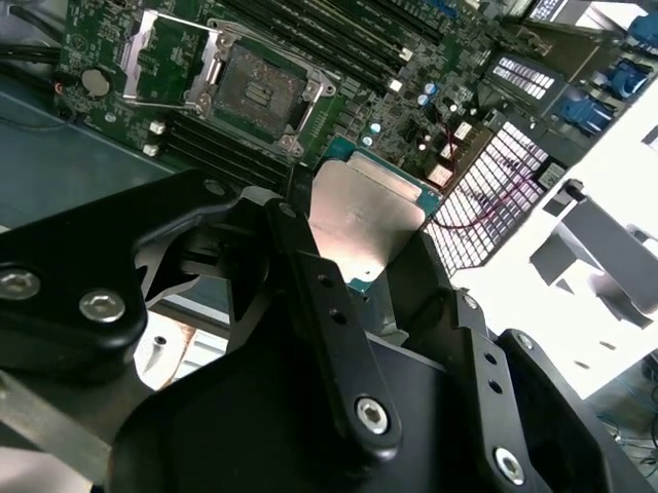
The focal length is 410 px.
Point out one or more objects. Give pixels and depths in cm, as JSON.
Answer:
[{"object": "plate", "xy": [366, 221], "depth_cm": 14.7}]

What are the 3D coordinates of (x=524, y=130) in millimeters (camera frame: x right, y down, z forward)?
(126, -72, 258)

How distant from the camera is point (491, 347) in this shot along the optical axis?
98 mm

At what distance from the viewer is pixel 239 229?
10.3 centimetres

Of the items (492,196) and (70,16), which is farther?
(70,16)

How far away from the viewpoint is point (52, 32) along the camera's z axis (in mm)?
307

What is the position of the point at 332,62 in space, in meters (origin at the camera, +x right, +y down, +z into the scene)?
(0.004, -0.135, 0.300)

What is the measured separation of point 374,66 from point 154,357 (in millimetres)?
376

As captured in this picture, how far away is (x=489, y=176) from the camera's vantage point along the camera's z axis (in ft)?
0.894

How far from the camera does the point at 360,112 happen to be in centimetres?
31.9

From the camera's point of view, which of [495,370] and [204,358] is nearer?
[495,370]

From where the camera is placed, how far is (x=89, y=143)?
320mm

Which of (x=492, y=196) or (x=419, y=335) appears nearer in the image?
(x=419, y=335)

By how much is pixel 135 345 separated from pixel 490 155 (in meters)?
0.274

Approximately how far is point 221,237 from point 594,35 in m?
0.211

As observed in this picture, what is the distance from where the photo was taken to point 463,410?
0.258 ft

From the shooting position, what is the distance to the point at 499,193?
0.250 m

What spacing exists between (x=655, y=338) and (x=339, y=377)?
567 mm
